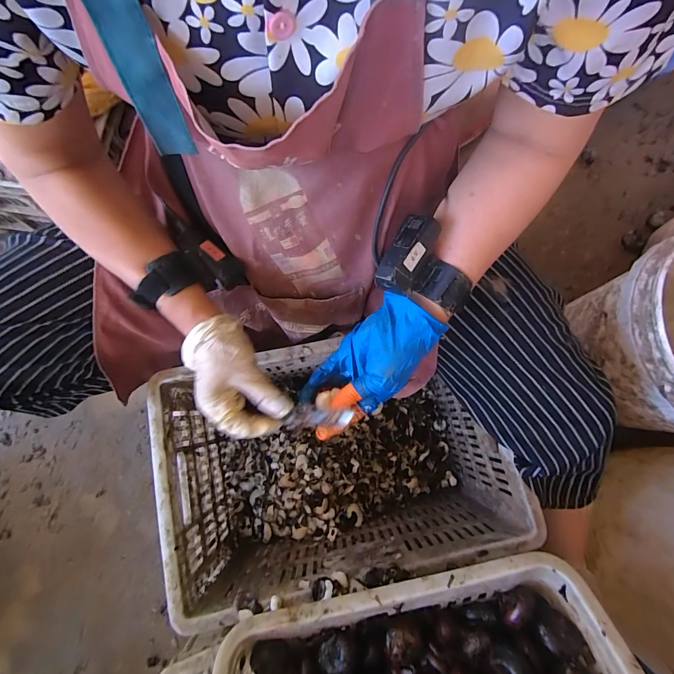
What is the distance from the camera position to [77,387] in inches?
16.97

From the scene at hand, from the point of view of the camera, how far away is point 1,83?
213 mm

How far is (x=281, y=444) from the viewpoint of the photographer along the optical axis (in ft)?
2.076

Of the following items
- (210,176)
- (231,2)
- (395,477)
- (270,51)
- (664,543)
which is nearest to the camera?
(231,2)

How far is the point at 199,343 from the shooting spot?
0.326m

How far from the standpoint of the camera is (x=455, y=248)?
0.305 m

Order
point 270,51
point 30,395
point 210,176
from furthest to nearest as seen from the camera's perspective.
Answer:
point 30,395 → point 210,176 → point 270,51

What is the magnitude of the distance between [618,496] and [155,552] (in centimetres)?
84.0

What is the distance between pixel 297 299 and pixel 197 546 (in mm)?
371

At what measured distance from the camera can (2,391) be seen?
366mm

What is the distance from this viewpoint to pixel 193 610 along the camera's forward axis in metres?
0.425

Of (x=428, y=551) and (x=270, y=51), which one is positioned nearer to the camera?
(x=270, y=51)

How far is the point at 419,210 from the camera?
357 mm

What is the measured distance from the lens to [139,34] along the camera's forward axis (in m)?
0.167

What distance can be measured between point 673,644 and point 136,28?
768 mm

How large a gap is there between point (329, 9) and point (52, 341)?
1.313 ft

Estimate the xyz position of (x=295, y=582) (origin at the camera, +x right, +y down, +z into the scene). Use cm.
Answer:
(-5.2, 30.9, 44.1)

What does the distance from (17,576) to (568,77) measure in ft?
3.534

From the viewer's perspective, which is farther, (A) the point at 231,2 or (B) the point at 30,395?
(B) the point at 30,395

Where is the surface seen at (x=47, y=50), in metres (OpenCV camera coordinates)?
(-0.174, -0.172, 0.210)

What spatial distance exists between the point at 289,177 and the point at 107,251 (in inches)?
6.87

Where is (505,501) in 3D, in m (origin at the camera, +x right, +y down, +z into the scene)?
(0.243, 0.238, 0.504)

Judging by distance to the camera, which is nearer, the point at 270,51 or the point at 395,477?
the point at 270,51
